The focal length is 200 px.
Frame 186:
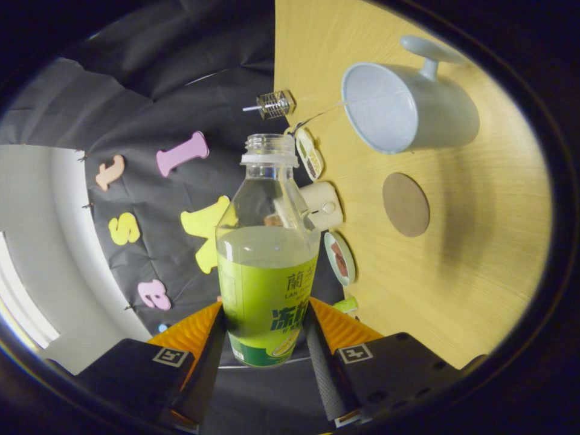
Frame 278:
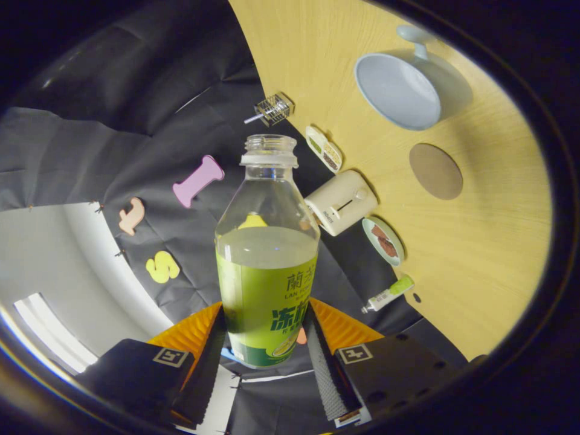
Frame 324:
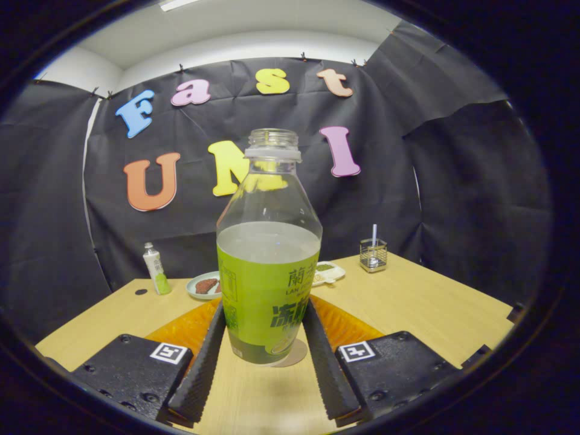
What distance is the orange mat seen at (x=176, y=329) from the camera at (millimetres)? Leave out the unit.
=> 81
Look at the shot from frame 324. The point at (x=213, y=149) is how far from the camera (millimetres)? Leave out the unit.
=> 764
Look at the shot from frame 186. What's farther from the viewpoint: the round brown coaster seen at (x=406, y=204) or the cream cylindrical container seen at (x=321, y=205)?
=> cream cylindrical container
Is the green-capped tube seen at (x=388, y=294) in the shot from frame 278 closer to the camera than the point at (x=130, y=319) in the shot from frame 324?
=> No.
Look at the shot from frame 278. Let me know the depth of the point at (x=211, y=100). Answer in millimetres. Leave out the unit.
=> 739
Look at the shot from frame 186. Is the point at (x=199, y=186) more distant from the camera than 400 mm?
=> Yes.
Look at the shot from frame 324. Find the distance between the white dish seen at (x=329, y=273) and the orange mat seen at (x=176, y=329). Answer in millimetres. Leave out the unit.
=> 541
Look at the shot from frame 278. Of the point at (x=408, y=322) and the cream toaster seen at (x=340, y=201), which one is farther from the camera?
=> point at (x=408, y=322)
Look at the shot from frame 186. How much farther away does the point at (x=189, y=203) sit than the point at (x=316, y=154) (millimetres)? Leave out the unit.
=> 221
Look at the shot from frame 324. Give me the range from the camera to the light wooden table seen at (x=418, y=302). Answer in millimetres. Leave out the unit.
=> 340
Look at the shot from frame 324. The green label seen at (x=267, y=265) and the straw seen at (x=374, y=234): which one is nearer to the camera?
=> green label
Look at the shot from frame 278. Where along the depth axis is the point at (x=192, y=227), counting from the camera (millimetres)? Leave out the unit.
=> 826
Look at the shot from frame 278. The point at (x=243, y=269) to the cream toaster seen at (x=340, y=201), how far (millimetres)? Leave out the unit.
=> 457
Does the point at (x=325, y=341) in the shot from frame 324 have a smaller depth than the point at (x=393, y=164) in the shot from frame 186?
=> Yes.
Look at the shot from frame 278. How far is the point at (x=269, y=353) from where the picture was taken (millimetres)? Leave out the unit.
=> 102
